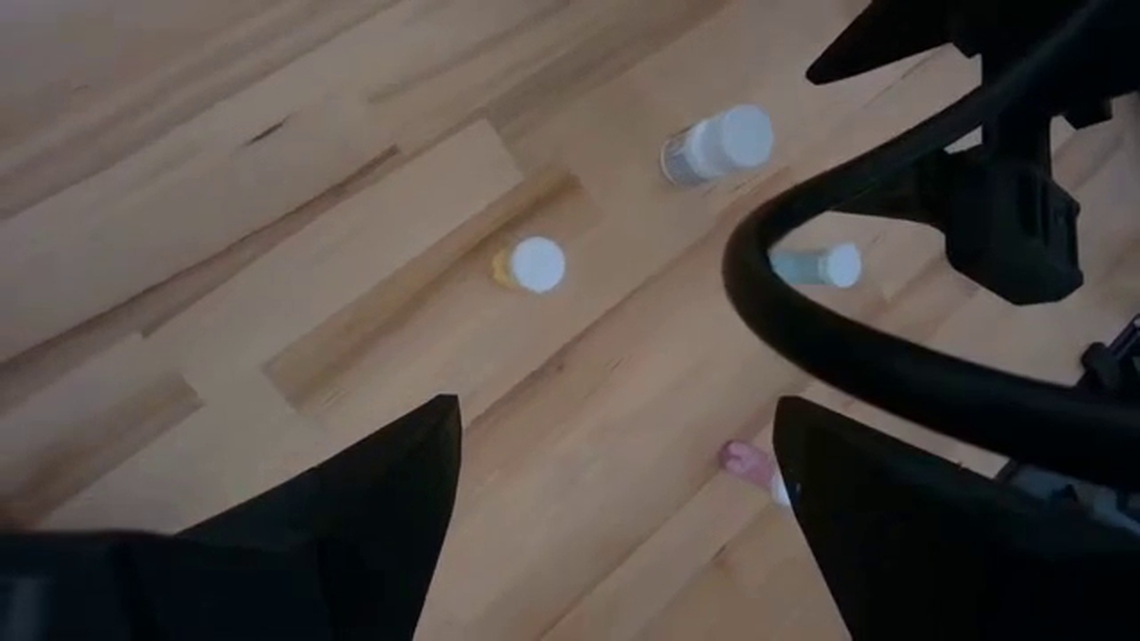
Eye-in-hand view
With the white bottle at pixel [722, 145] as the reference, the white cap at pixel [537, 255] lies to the left in the picture.
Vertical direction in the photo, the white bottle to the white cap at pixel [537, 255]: down.
